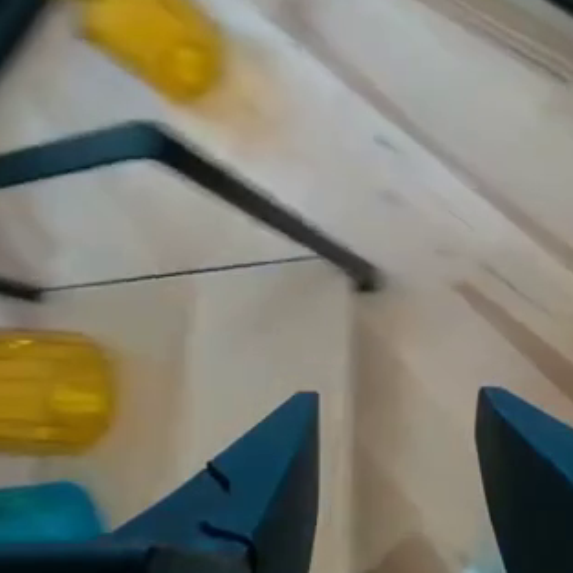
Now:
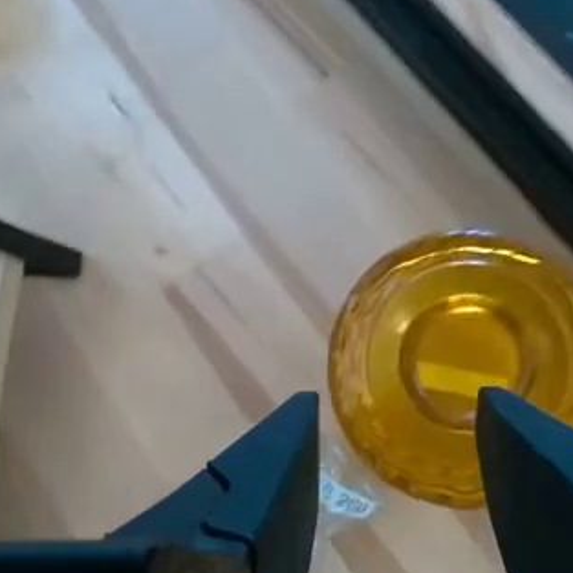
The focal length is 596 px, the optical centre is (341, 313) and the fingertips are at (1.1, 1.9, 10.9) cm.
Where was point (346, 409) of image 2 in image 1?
out of view
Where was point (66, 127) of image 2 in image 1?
[343, 170]
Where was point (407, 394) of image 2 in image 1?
out of view
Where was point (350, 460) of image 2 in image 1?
out of view
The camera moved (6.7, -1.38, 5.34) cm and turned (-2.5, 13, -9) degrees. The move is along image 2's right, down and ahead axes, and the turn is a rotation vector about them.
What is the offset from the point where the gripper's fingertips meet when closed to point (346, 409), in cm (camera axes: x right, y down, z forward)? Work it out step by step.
Match in image 1: out of view, so can't triangulate
Estimated depth ≈ 14.7 cm
Right of the camera = (x - centre x) * depth / focal length = (346 - 341) * 14.7 / 596 = 0.1 cm
Down from the camera = (y - centre y) * depth / focal length = (409 - 313) * 14.7 / 596 = 2.4 cm
From the fingertips = (right, down, depth) - fingertips = (0.1, 2.4, 14.7) - (1.1, 1.9, 10.9) = (-1.0, 0.5, 3.8) cm
Would the fingertips close on that exact spot? no
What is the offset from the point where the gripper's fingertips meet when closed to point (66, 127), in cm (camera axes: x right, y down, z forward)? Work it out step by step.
Match in image 1: (343, 170)
Lens distortion: small
Without the rotation = (343, 170) rotated by (2.5, -13, 9) degrees = (231, 130)
Shift in x = 231 - 66 = 165 px
Pixels from centre = 231 - 341 = -110 px
Depth = (focal length * move right - pixels from centre * move ahead) / shift = (596 * 6.7 - (-110) * 5.34) / 165 = (3993.2 - (-587.4)) / 165 = 4580.6 / 165 = 27.8 cm
Right of the camera ≈ -13.0 cm
Down from the camera ≈ -8.8 cm
From the fingertips = (right, down, depth) - fingertips = (-13.0, -8.8, 27.8) - (1.1, 1.9, 10.9) = (-14.1, -10.7, 16.9) cm
Would the fingertips close on that exact spot? no
